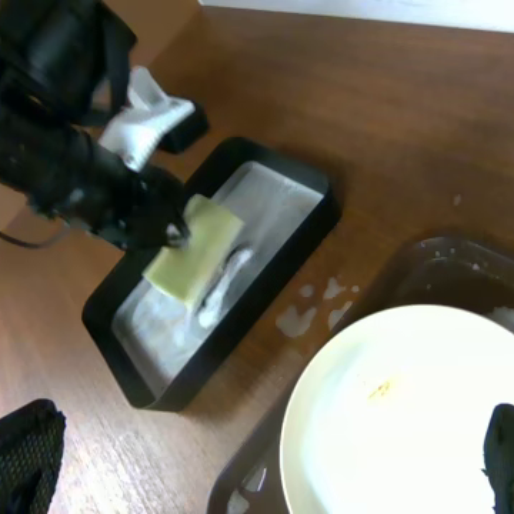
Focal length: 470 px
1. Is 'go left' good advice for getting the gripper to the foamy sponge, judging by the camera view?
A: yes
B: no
A
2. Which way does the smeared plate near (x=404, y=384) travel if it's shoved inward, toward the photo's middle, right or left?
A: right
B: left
B
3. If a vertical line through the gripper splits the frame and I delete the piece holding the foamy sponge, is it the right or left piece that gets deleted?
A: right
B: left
B
